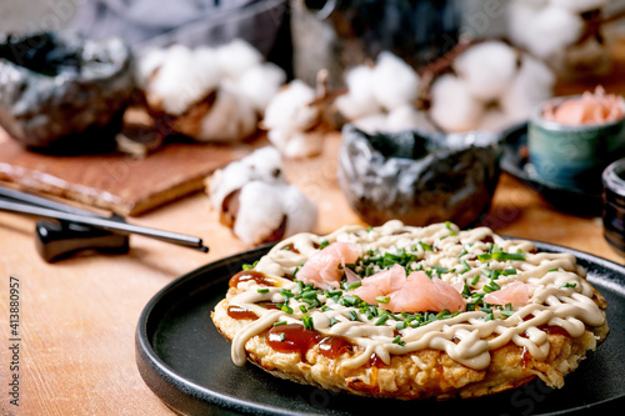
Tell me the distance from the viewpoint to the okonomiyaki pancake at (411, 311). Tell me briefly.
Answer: From the viewpoint of this photo, the okonomiyaki pancake at (411, 311) is 20.0 inches away.
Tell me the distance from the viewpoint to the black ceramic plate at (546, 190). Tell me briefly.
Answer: From the viewpoint of this photo, the black ceramic plate at (546, 190) is 28.0 inches away.
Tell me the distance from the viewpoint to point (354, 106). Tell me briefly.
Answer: From the viewpoint of this photo, point (354, 106) is 33.0 inches away.
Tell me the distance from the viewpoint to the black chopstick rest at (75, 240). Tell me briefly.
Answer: From the viewpoint of this photo, the black chopstick rest at (75, 240) is 26.7 inches away.
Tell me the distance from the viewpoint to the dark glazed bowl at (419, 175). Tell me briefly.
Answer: From the viewpoint of this photo, the dark glazed bowl at (419, 175) is 26.0 inches away.
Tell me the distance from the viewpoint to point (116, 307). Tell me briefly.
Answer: From the viewpoint of this photo, point (116, 307) is 24.4 inches away.
